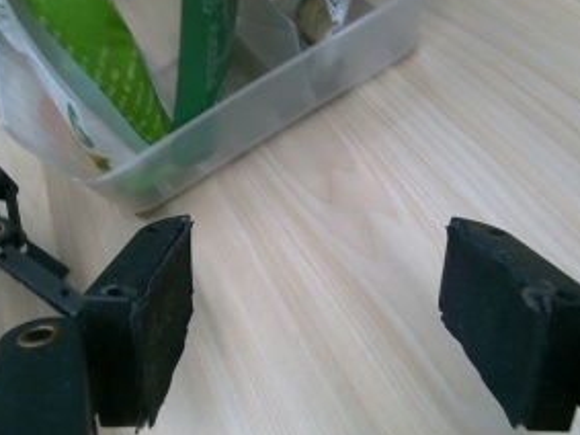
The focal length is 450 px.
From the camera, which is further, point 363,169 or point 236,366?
point 363,169

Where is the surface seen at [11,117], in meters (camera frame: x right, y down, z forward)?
(-0.142, -0.051, 0.220)

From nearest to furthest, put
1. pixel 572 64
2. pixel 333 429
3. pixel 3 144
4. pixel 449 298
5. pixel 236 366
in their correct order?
pixel 449 298 < pixel 333 429 < pixel 236 366 < pixel 572 64 < pixel 3 144

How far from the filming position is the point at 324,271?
225mm

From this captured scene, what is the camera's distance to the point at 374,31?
0.792 ft

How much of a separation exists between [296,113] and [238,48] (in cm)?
9.4

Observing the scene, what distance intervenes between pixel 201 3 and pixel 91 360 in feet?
0.520

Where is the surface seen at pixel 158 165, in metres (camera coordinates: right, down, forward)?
(-0.071, -0.028, 0.238)

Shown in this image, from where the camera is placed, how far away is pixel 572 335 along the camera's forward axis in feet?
0.227

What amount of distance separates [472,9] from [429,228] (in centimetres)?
15.9

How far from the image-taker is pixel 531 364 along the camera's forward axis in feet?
0.238

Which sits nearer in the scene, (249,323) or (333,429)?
(333,429)

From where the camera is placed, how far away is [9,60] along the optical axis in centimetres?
24.7

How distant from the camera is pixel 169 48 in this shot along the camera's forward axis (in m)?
0.332

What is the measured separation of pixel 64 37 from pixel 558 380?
23.4 centimetres

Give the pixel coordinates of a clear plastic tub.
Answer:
[322,64]

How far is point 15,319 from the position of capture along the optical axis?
0.865 ft

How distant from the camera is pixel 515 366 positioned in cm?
7.7
